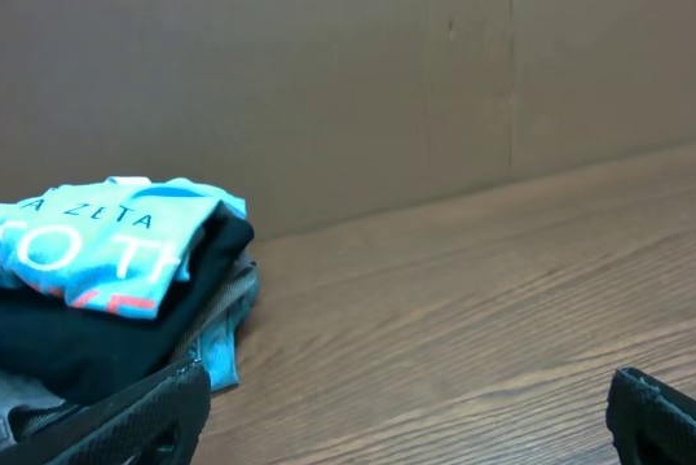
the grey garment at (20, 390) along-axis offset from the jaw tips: 4.9 in
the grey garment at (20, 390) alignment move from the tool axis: left 9.9 in and down 5.3 in
